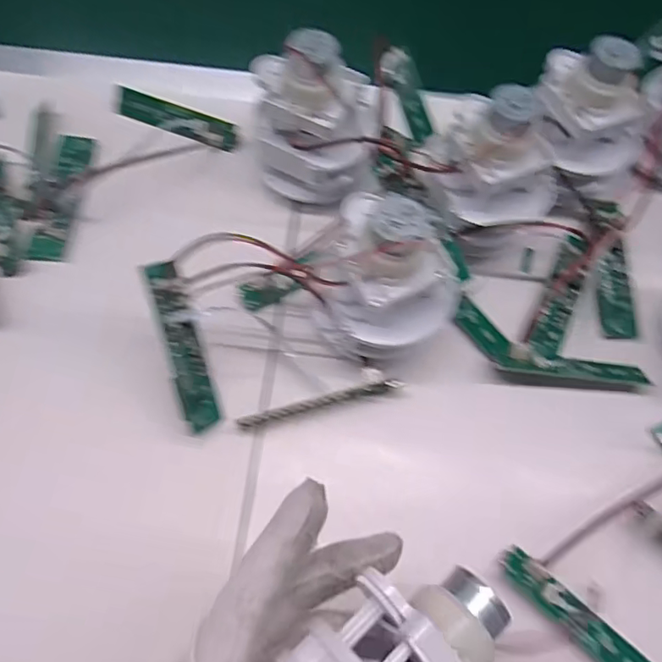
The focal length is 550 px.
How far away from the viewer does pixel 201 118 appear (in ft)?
1.15

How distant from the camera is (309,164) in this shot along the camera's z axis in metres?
0.30

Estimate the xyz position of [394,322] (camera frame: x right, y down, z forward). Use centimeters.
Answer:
(3.1, -0.4, 26.8)

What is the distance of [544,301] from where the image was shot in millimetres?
312

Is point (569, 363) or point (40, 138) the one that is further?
point (40, 138)

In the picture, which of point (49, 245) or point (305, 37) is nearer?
point (305, 37)

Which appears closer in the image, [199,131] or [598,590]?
[598,590]

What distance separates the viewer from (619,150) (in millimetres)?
322

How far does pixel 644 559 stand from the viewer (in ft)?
0.83

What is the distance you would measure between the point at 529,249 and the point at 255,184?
172 mm

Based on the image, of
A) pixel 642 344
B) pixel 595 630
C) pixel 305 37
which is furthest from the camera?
pixel 642 344

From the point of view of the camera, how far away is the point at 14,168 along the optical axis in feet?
1.10

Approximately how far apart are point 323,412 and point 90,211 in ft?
0.60

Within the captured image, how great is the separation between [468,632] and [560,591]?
10.4cm

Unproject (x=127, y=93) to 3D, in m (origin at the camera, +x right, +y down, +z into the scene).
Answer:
(-0.130, -0.152, 0.354)

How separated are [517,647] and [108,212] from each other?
310 mm

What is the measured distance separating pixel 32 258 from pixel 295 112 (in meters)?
0.17

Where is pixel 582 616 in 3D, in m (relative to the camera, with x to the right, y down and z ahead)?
(0.112, 0.127, 0.246)

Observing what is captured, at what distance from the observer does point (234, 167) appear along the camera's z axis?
13.70 inches

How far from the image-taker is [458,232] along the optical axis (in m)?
0.30

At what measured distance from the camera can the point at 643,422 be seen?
289mm

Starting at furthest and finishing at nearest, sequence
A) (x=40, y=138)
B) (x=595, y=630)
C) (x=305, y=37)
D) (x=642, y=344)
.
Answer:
(x=40, y=138), (x=642, y=344), (x=305, y=37), (x=595, y=630)

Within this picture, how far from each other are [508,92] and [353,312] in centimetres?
13.1
